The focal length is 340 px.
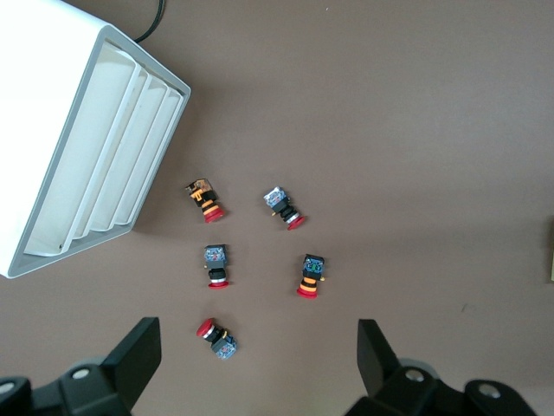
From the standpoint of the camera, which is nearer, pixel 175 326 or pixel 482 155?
pixel 482 155

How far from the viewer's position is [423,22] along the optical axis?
576 mm

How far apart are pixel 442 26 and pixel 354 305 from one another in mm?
525

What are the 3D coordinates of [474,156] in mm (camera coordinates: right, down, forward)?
(353, -100, 603)

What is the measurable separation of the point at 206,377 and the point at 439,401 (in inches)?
26.23

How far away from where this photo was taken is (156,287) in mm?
651

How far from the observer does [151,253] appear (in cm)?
64.2

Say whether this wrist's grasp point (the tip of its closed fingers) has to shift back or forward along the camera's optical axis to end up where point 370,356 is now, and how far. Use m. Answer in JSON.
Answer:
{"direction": "back", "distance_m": 0.037}

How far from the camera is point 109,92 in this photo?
14.83 inches

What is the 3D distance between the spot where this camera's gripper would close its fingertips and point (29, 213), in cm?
31.3

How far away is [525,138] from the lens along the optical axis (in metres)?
0.597

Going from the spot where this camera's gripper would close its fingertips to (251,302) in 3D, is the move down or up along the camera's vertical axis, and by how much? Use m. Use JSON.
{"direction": "down", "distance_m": 0.112}

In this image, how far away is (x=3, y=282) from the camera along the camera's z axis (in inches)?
25.90

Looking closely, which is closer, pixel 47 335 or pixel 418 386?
pixel 418 386

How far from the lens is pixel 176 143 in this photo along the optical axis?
2.015 feet

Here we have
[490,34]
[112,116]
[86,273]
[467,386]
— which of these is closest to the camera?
[467,386]

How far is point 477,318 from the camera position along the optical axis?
0.642m

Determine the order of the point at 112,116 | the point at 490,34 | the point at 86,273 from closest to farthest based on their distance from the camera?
the point at 112,116, the point at 490,34, the point at 86,273

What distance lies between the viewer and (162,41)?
591mm

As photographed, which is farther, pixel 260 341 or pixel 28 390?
pixel 260 341

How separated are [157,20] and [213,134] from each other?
0.722 feet

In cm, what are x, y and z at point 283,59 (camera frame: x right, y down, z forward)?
(0.7, -26.9, 59.0)

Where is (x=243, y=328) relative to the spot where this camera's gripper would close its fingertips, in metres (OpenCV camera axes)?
(-0.060, 0.167, 0.492)

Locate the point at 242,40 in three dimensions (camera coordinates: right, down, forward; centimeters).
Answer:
(-6.5, -30.2, 58.8)

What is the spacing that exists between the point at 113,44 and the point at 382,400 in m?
0.399

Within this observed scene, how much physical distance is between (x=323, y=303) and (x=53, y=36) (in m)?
0.562

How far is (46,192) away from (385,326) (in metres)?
0.593
